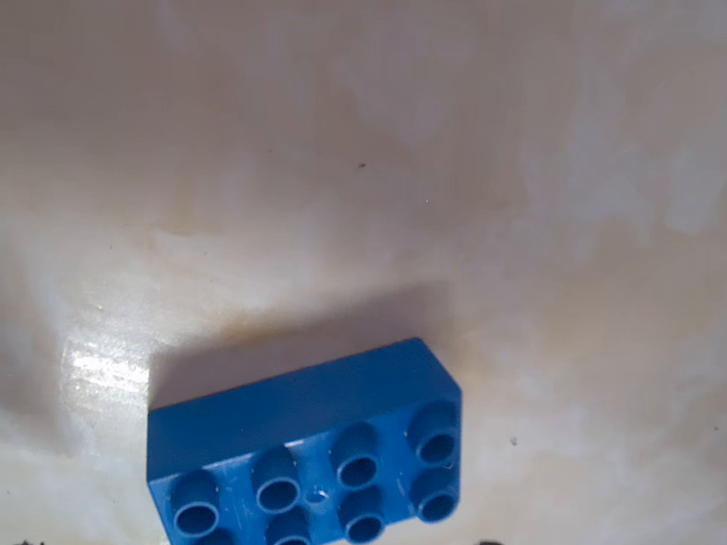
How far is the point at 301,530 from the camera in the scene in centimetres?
10.0

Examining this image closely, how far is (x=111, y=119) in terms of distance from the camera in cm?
7.6

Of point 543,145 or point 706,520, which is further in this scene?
point 706,520

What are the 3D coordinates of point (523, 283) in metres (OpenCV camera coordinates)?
(0.034, 0.003, 0.123)

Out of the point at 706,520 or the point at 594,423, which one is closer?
the point at 594,423

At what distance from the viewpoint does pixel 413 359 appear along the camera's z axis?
112mm

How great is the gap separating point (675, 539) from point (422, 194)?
0.17 meters

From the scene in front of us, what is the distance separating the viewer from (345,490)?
0.340ft

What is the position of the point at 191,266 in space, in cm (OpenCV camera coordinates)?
(-3.3, -0.1, 9.1)

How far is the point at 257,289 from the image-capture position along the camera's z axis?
9.8cm

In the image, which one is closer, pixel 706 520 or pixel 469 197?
pixel 469 197

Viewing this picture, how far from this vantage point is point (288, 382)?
4.21 inches

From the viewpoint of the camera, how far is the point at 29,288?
0.08 m

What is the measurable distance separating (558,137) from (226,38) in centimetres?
6.7

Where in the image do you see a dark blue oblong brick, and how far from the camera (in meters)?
[304, 462], 0.097 meters

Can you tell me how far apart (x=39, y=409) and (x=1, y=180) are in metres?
0.05

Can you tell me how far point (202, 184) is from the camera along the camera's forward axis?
8.6 cm

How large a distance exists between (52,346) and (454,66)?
8.9 cm
